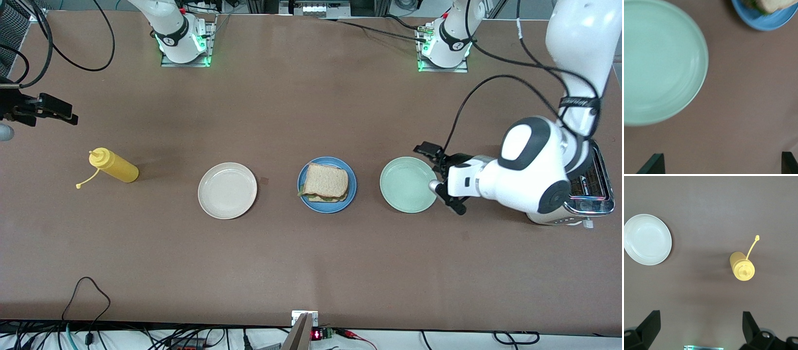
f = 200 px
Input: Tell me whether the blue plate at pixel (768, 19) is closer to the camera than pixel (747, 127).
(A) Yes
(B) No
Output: (A) Yes
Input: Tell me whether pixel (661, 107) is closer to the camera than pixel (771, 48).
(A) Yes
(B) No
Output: (A) Yes
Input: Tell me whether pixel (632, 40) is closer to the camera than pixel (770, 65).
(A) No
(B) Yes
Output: (B) Yes
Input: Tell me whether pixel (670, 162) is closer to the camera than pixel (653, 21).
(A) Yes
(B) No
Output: (B) No
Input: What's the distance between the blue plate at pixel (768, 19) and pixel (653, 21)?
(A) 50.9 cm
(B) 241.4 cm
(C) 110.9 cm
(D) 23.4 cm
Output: (D) 23.4 cm
